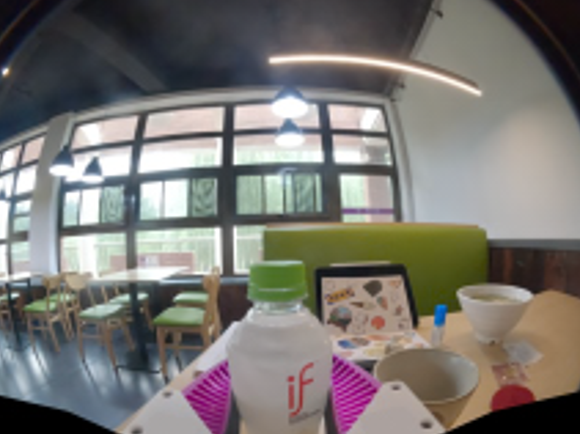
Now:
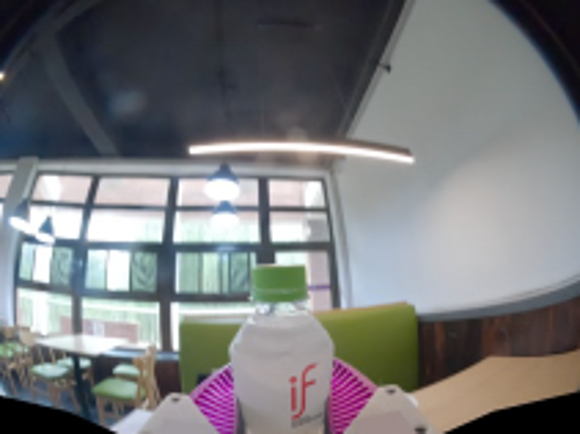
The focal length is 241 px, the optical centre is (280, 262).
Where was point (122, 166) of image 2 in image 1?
[171, 99]
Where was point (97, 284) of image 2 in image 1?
[152, 216]
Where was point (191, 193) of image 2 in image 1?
[248, 118]
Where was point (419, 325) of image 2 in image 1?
[489, 250]
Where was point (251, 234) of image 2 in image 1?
[314, 155]
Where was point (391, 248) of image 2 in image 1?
[458, 176]
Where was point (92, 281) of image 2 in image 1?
[146, 214]
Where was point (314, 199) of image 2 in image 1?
[375, 124]
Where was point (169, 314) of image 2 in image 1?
[231, 237]
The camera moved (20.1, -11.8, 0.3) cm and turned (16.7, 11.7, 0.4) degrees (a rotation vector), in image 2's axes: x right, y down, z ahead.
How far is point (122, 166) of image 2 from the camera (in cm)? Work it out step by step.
Match in image 1: (171, 99)
Lens distortion: too large to triangulate
Estimated depth ≈ 273.3 cm
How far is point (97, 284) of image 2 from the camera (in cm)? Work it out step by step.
Match in image 1: (152, 216)
Lens distortion: too large to triangulate
Estimated depth ≈ 253.2 cm
